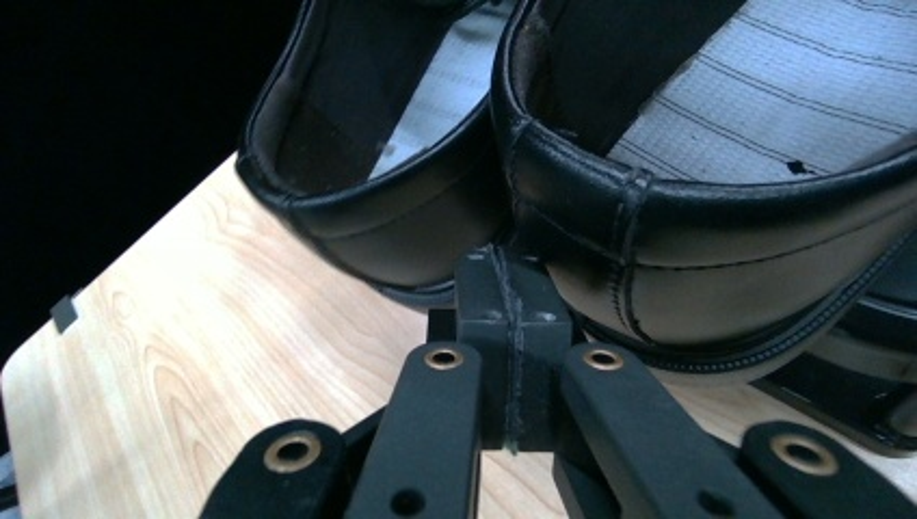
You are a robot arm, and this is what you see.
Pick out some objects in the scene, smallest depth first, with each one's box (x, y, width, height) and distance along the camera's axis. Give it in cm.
- black plastic part: [201, 420, 145, 99], 6.1 cm
- black plastic part: [560, 344, 219, 173], 6.3 cm
- black plastic part: [742, 422, 175, 97], 6.4 cm
- black plastic part: [346, 344, 136, 175], 6.5 cm
- black plastic part: [456, 247, 119, 205], 10.4 cm
- black plastic part: [755, 355, 162, 101], 18.8 cm
- black plastic part: [50, 296, 28, 37], 44.7 cm

